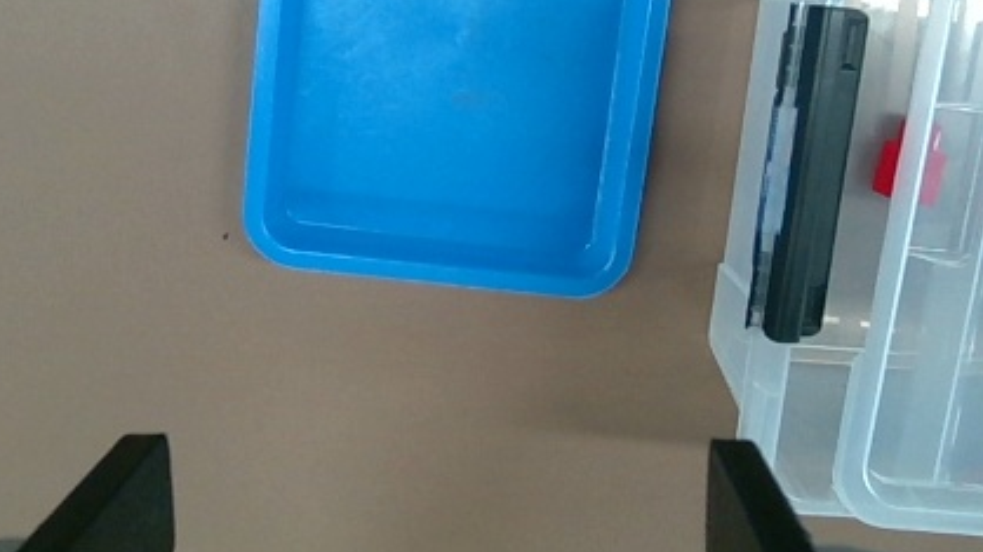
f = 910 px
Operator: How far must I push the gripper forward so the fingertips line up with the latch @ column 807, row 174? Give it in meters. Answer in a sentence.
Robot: To be level with the latch @ column 807, row 174, the gripper must still advance 0.313m.
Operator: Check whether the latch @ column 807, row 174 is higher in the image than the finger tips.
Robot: Yes.
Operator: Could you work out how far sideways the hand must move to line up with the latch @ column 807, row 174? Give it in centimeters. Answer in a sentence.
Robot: The left/right gap between the gripper fingers and the latch @ column 807, row 174 measures 17.2cm to the right.
